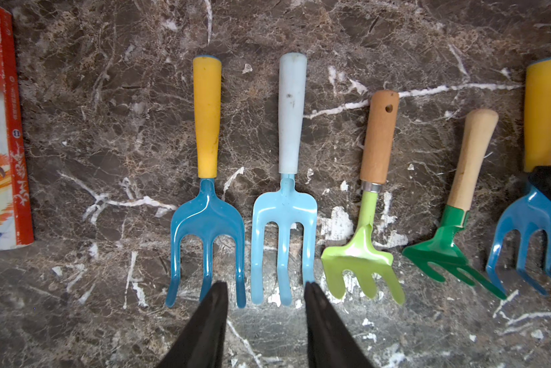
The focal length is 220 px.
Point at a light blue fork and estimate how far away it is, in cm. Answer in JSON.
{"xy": [286, 206], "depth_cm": 21.4}
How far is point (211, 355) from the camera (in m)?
0.076
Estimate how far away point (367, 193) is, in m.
0.212
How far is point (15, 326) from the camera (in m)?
0.218
